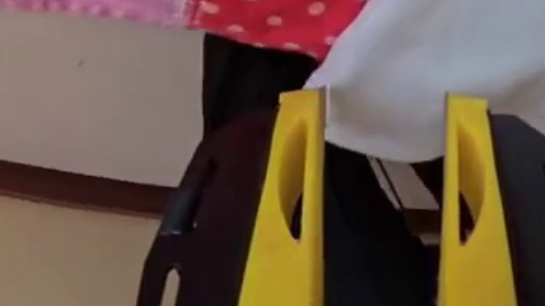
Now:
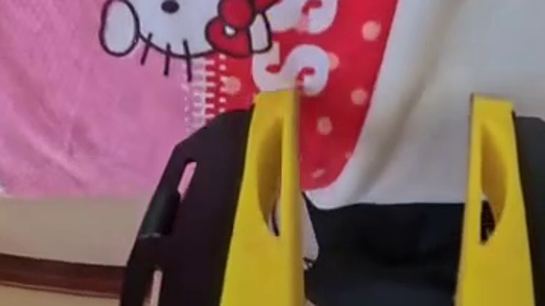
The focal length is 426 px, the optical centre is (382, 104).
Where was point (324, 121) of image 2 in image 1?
out of view
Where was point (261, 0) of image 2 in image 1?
out of view
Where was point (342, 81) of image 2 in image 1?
out of view
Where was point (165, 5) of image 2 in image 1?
out of view
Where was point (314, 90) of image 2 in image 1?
out of view
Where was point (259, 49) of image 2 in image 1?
out of view
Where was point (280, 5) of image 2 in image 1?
out of view
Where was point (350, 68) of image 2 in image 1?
out of view
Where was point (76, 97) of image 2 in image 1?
out of view
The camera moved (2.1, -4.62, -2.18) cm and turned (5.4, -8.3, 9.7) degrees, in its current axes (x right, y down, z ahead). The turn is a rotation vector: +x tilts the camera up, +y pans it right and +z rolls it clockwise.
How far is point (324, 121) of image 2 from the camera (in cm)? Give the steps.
In image 1: out of view, so can't triangulate
Depth by eye ~ 15.5 cm
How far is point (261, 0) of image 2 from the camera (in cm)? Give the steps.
In image 1: out of view, so can't triangulate
Depth by eye ~ 12.9 cm
